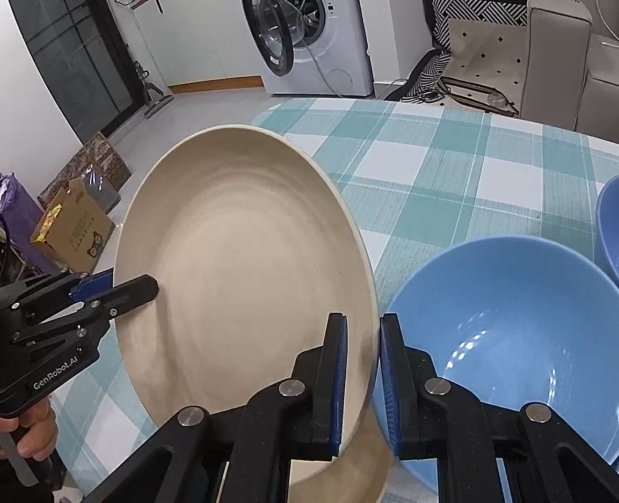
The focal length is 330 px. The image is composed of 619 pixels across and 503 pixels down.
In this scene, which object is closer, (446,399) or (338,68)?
(446,399)

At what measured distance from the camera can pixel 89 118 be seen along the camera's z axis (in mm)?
1866

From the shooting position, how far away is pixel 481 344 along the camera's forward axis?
8.38 inches

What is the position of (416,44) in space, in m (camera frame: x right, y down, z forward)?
(0.463, -0.964, 1.245)

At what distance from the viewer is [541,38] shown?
0.570m

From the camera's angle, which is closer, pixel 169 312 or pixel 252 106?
pixel 169 312

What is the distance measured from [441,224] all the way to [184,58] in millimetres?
2293

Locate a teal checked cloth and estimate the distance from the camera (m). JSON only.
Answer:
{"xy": [452, 173], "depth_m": 0.348}

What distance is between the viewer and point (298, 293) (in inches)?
6.34

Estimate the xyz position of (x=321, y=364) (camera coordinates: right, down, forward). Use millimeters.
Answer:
(3, 31, 88)

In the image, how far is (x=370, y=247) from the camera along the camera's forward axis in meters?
0.321

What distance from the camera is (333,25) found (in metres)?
1.115

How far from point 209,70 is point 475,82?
163.6cm

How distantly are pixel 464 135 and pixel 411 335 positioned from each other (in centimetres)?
31.4

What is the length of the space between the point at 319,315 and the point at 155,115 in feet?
8.318

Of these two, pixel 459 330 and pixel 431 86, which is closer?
pixel 459 330

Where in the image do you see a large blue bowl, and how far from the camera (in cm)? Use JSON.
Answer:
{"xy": [517, 350], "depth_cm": 20.0}

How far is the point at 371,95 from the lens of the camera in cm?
134.6

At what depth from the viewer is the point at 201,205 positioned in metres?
0.197
